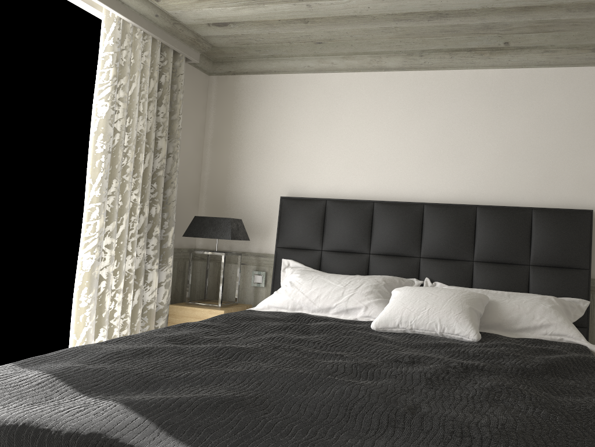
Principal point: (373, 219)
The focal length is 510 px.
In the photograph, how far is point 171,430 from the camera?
130 centimetres

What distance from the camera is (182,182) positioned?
427cm

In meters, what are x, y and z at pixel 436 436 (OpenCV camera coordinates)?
(0.17, 0.59, 1.38)

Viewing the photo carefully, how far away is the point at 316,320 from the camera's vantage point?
10.3 ft

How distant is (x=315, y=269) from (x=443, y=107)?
163 centimetres

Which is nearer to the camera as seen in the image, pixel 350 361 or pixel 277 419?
pixel 277 419

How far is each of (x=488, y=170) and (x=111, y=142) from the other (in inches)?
105

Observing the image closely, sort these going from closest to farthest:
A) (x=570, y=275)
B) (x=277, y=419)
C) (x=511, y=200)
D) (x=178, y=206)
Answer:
(x=277, y=419)
(x=570, y=275)
(x=511, y=200)
(x=178, y=206)

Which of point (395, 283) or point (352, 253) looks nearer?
point (395, 283)

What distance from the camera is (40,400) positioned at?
148cm

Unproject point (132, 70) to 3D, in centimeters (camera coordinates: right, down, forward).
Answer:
(-166, -103, 350)

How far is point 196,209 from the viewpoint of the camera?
4.47 m

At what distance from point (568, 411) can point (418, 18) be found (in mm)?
2606

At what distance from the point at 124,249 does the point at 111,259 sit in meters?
0.12

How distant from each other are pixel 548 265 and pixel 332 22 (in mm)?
2275

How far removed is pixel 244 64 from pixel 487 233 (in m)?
2.50

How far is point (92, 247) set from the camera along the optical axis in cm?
323

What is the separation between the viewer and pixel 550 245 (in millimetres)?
3601

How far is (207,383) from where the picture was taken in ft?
5.71

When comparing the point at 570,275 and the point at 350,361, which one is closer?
the point at 350,361

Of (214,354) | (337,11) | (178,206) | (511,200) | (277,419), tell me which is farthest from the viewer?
(178,206)

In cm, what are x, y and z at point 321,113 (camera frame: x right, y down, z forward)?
(-44, -89, 426)

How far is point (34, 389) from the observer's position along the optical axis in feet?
5.06
